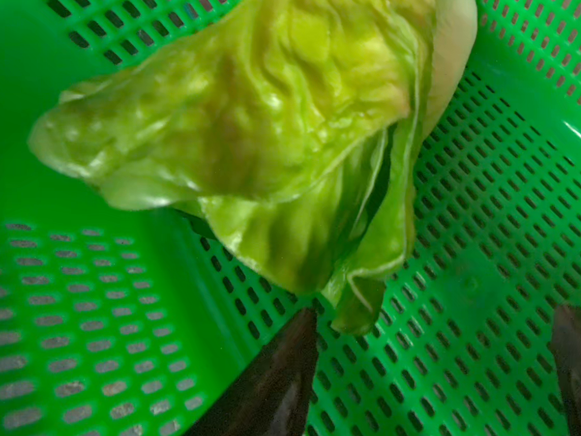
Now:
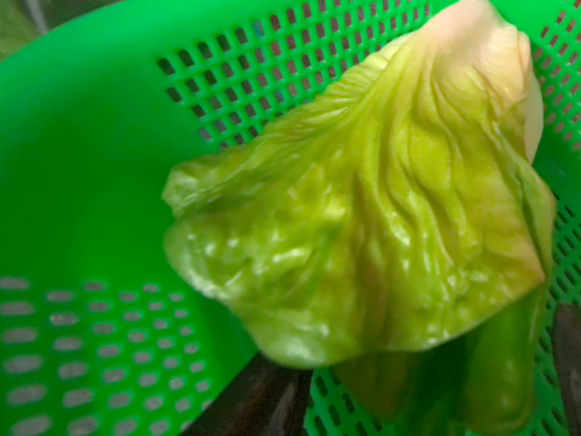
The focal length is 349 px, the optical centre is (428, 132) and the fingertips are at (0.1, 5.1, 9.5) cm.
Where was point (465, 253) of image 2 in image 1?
[336, 108]
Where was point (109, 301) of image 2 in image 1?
[36, 239]
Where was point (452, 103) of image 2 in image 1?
out of view
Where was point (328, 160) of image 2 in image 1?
[202, 48]
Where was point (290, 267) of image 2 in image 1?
[149, 137]
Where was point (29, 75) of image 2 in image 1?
out of view
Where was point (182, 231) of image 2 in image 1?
[41, 121]
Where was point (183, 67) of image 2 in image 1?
[78, 7]
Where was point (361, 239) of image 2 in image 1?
[222, 105]
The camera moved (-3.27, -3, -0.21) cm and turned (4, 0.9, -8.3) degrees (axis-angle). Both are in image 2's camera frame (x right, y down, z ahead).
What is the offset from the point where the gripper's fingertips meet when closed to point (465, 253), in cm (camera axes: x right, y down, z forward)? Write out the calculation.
In image 1: (336, 108)
Lens distortion: small
Corrected for the turn = (336, 108) rotated by (-4, -0.9, 8.3) degrees = (333, 119)
Parallax in y = 119 - 253 = -134 px
Pixels from centre = 119 - 132 = -13 px
Depth = (focal length × move down - pixels from centre × move ahead) / parallax = (349 × (-3) - (-13) × (-0.21)) / (-134) = (-1047 - 2.73) / (-134) = -1049.73 / (-134) = 7.8 cm
Right of the camera ≈ 0.8 cm
Down from the camera ≈ 2.5 cm
From the fingertips = (right, down, depth) - fingertips = (0.8, 2.5, 7.8) - (0.1, 5.1, 9.5) = (0.7, -2.6, -1.7) cm
Between the fingers? no
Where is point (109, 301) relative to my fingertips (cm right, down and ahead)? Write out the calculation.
In image 1: (36, 239)
Lens distortion: small
Corrected for the turn = (36, 239) rotated by (-4, -0.9, 8.3) degrees = (2, 207)
Parallax in x = 2 - 109 = -107 px
Pixels from centre = 2 - 428 = -426 px
Depth = (focal length × move right - pixels from centre × move ahead) / parallax = (349 × (-3.27) - (-426) × (-0.21)) / (-107) = (-1141.23 - 89.46) / (-107) = -1230.69 / (-107) = 11.5 cm
Right of the camera ≈ -10.6 cm
Down from the camera ≈ 5.2 cm
From the fingertips = (right, down, depth) - fingertips = (-10.6, 5.2, 11.5) - (0.1, 5.1, 9.5) = (-10.7, 0.1, 2.0) cm
Between the fingers? no
